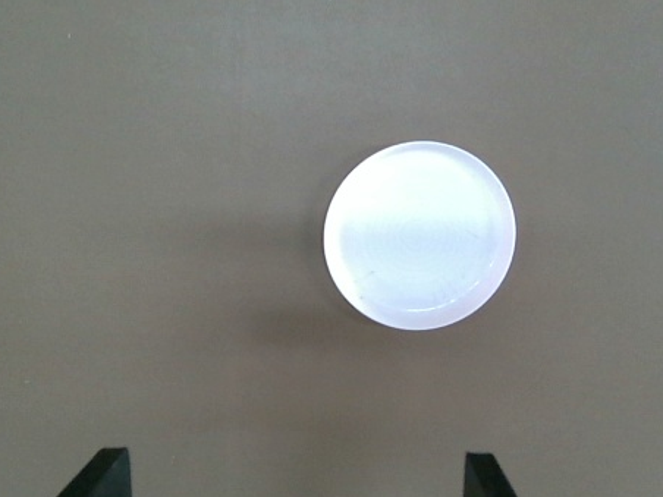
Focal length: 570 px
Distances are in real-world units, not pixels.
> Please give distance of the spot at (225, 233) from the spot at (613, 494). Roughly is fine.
518 millimeters.
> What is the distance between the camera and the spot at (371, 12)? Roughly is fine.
521 millimeters.
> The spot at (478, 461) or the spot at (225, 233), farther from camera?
The spot at (225, 233).
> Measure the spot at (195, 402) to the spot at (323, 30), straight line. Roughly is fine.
395 millimeters.
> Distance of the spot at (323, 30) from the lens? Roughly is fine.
524 millimeters.
